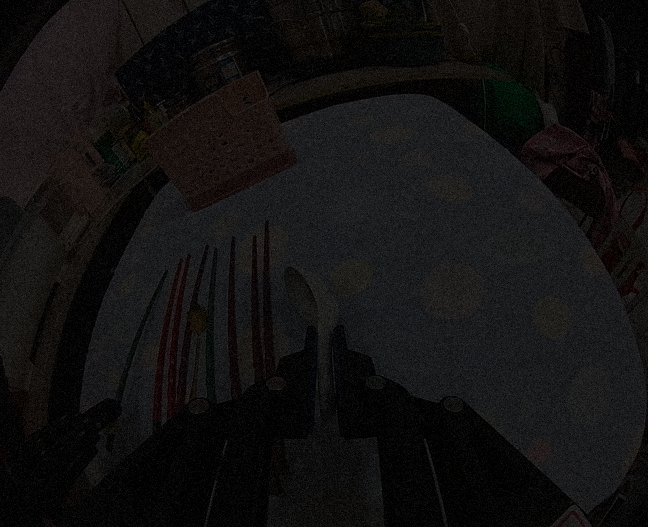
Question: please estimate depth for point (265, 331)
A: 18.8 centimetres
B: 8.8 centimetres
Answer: A

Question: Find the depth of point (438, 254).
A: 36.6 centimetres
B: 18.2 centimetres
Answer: B

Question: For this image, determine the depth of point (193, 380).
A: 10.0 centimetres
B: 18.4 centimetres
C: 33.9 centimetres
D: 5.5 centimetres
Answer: B

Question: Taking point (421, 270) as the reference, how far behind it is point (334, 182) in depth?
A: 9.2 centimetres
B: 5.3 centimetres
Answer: A

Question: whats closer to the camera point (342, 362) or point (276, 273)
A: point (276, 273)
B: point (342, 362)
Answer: B

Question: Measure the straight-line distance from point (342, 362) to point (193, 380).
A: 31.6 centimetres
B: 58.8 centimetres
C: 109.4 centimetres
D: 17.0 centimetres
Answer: D

